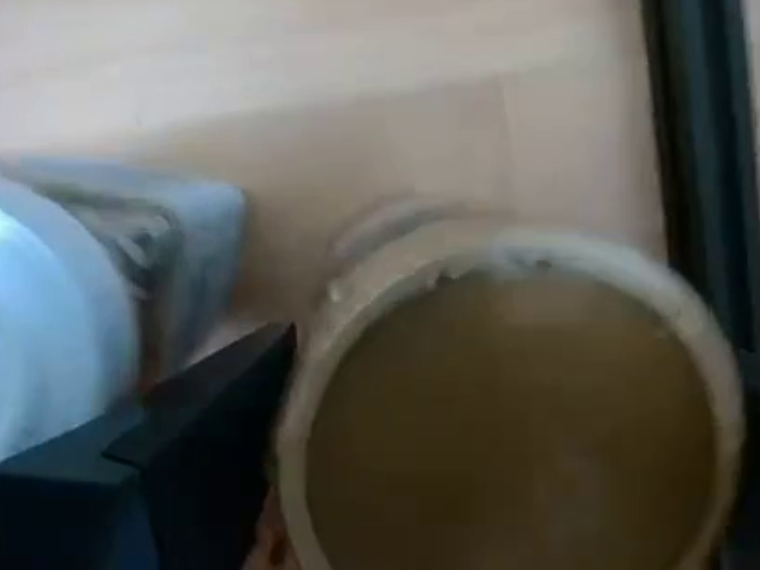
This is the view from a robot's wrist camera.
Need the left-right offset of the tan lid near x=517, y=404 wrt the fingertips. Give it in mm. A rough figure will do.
right: 2
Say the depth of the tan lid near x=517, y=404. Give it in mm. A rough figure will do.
77
